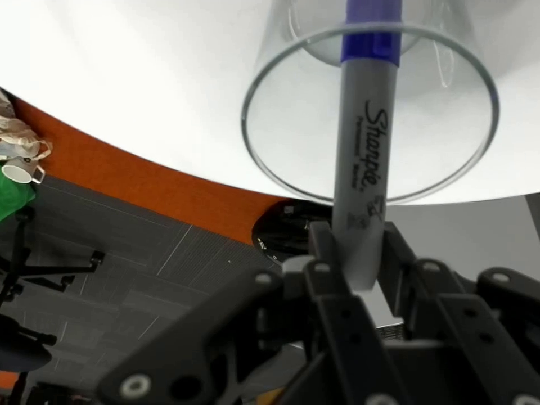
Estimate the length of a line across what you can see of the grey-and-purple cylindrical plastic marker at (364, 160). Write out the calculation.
Actual size ≈ 1.9 cm
Opposite edges: (336, 158), (389, 162)
Size in the image = √((389 − 336)² + (162 − 158)²) = 53 px
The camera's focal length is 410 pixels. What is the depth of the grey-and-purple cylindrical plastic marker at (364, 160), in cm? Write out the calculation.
Depth = focal length × actual size / size in the image = 410 × 1.9 / 53 = 14.7 cm
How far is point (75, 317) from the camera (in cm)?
298.8
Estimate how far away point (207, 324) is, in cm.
9.9
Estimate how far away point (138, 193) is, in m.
1.670
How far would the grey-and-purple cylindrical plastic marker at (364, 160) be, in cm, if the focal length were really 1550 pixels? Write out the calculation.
Depth = focal length × actual size / size in the image = 1550 × 1.9 / 53 = 55.6 cm
